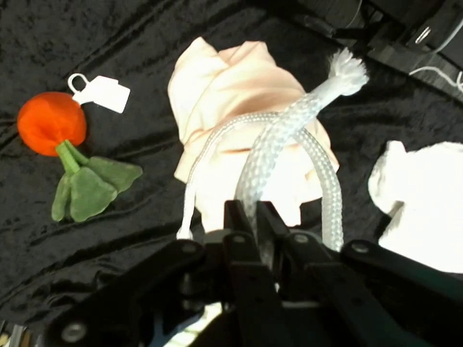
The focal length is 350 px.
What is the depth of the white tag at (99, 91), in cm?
43.0
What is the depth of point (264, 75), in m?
0.394
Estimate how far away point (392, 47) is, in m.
0.443
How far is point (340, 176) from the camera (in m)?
0.501
